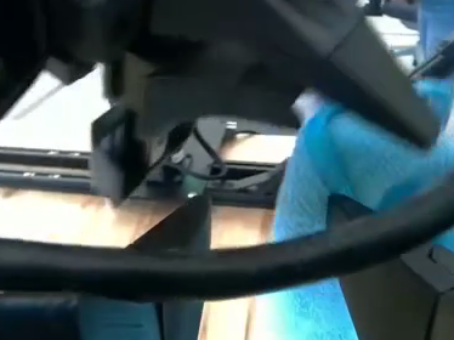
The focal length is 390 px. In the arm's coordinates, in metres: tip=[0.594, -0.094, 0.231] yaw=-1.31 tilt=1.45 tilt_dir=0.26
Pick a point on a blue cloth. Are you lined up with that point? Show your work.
Blue cloth: at (348, 160)
Where the gripper would land if it went straight down: (275, 214)
Error right in the image ≈ 0.021 m
Error up in the image ≈ 0.010 m
Image right, in the arm's axes = (cos(yaw), sin(yaw)) = (cos(-1.31), sin(-1.31)) = (0.258, -0.966)
Image up, in the arm's axes = (-sin(yaw), cos(yaw)) = (0.966, 0.258)
Move = error right * image right + error up * image up = 0.021 * (0.258, -0.966) + 0.010 * (0.966, 0.258) = (0.015, -0.018) m
New position = tip + move = (0.594, -0.094) + (0.015, -0.018) = (0.609, -0.112) m
Length of the move = sqrt(0.015^2 + (-0.018)^2) = 0.023 m
Lined up (within 0.02 m)? 0.023 >= 0.02, so no
